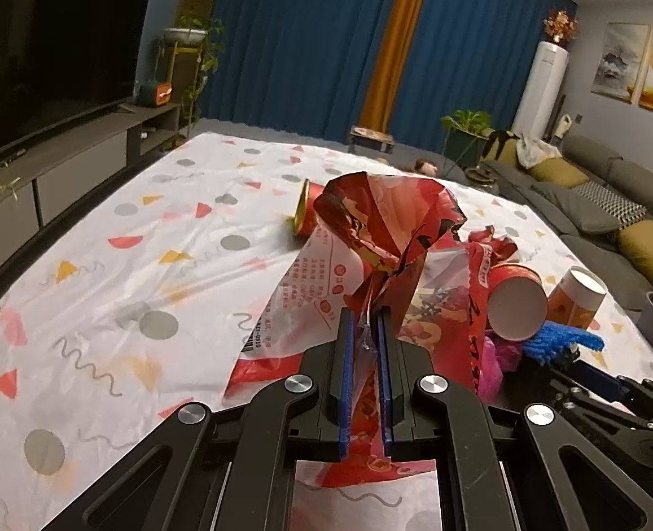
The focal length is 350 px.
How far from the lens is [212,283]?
0.310 m

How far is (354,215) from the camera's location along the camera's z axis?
13.4 centimetres

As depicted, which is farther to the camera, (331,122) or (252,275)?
(331,122)

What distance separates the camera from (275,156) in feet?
2.080

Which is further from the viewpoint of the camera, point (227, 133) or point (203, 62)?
point (227, 133)

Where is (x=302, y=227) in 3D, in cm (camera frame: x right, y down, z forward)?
(-2.7, -4.2, 37.9)

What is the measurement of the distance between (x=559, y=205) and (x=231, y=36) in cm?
317.9

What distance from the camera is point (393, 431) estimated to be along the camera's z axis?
67 millimetres

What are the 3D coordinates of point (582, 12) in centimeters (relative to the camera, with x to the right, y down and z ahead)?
(268.7, -269.0, 213.3)

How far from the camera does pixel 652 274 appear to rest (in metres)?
1.185

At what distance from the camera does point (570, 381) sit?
0.616ft

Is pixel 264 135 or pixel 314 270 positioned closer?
pixel 314 270

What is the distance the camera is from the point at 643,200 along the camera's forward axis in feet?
4.946

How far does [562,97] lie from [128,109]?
12.731 ft

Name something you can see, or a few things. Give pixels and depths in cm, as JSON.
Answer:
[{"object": "red snack wrapper", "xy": [387, 236], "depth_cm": 12.6}, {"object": "tabletop", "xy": [88, 270], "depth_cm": 27.7}]

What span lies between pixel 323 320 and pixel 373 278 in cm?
2.7

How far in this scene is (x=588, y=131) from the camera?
232.5 cm

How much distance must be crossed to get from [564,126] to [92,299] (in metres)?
3.757
